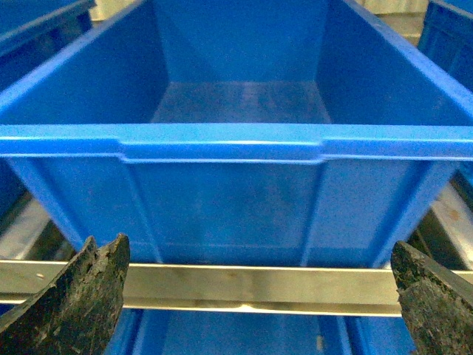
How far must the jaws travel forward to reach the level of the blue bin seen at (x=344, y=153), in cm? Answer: 7.7 centimeters
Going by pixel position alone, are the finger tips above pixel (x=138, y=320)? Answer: Yes
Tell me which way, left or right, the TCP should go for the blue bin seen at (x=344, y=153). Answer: Right
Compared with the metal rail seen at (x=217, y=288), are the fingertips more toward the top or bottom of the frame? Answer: Top
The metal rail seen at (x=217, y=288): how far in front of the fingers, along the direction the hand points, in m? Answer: 0.117 meters
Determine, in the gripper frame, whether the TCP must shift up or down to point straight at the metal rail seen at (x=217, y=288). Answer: Down
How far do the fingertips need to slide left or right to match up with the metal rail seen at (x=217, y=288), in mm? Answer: Left 27 millimeters
